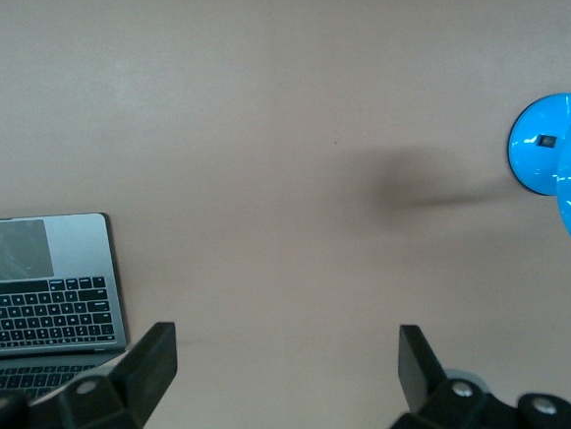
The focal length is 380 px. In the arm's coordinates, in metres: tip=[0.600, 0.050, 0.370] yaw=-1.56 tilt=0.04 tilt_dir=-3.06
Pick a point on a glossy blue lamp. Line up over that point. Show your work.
Glossy blue lamp: at (567, 144)
Spot straight below the gripper: (304, 196)
Error right in the image ≈ 0.213 m
Error up in the image ≈ 0.076 m
Image right, in the arm's axes = (cos(yaw), sin(yaw)) = (cos(-1.56), sin(-1.56)) = (0.011, -1.000)
Image up, in the arm's axes = (-sin(yaw), cos(yaw)) = (1.000, 0.011)
Move = error right × image right + error up × image up = 0.213 × (0.011, -1.000) + 0.076 × (1.000, 0.011) = (0.078, -0.212) m
Goal = tip + move = (0.600, 0.050) + (0.078, -0.212) = (0.678, -0.162) m
Distance to move = √(0.078² + (-0.212)²) = 0.226 m
Lined up before the move (within 0.02 m)? 0.226 ≥ 0.02, so no
